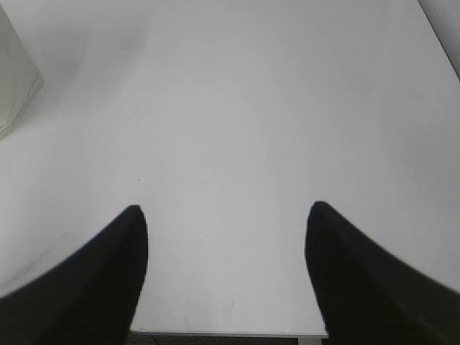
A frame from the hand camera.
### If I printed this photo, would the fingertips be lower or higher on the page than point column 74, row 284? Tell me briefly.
In the photo, the fingertips appear higher than point column 74, row 284.

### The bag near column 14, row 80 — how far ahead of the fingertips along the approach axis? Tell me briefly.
Something like 11.2 inches.

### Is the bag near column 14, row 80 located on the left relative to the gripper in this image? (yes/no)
yes

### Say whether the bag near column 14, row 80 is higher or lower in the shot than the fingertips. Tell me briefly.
The bag near column 14, row 80 is higher in the shot.

